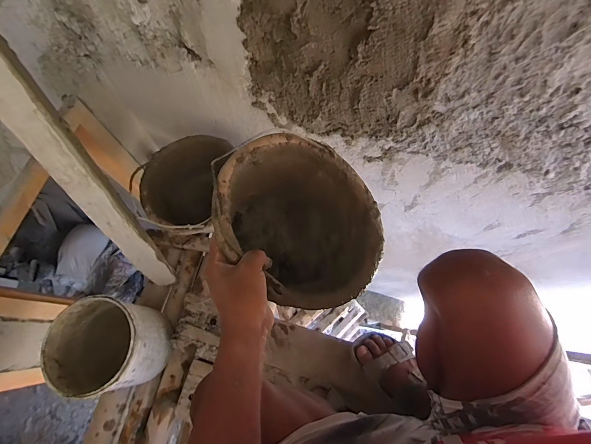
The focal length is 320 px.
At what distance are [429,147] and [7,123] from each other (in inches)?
29.95

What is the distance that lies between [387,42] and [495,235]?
801 mm

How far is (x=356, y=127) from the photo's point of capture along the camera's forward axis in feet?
2.373

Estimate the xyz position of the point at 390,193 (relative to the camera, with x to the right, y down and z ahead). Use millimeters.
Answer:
(288, -88, 975)

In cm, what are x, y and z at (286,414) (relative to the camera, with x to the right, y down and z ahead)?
(-1.0, 22.5, 37.6)

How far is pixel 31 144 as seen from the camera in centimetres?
47.8

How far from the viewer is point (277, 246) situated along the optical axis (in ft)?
1.808

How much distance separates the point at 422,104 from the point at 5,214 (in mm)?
890

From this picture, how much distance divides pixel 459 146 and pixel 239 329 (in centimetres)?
63.1

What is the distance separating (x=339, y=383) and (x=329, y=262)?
0.984ft

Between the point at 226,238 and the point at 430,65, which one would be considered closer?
the point at 226,238

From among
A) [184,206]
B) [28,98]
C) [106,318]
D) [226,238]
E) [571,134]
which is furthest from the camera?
[184,206]

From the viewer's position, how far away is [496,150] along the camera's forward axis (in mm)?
689

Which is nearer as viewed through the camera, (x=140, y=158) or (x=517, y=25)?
(x=517, y=25)

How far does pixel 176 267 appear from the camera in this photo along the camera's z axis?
34.91 inches

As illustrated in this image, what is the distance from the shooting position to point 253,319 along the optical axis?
0.327m

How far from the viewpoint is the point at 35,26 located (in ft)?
2.109

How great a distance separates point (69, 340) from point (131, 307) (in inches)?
6.15

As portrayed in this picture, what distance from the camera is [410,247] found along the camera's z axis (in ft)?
4.489

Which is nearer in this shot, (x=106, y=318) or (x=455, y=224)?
(x=106, y=318)

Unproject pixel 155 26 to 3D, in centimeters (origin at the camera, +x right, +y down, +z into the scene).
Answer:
(-28.0, -39.0, 64.3)

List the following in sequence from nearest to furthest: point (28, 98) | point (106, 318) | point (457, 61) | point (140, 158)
point (28, 98) < point (457, 61) < point (106, 318) < point (140, 158)

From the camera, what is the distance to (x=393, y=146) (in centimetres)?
75.6
